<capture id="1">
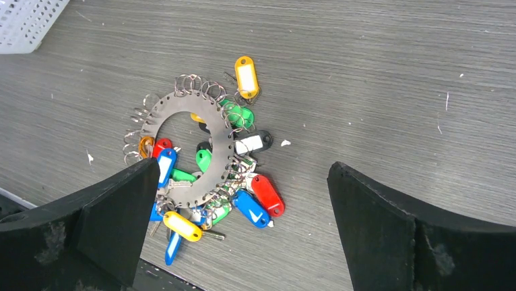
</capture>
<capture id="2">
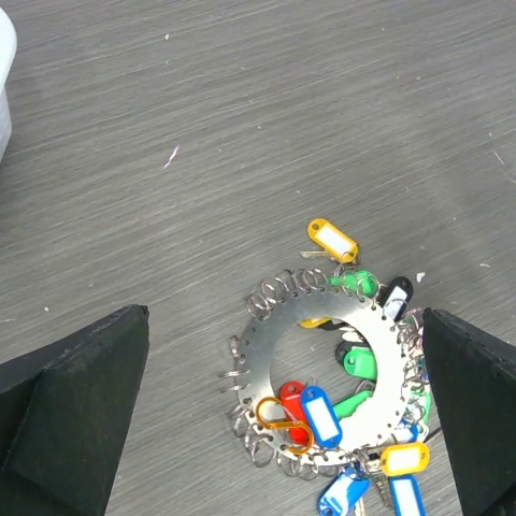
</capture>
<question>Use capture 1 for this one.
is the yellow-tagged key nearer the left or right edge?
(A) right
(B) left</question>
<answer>(B) left</answer>
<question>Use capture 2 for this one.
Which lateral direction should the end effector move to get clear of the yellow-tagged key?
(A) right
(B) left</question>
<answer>(B) left</answer>
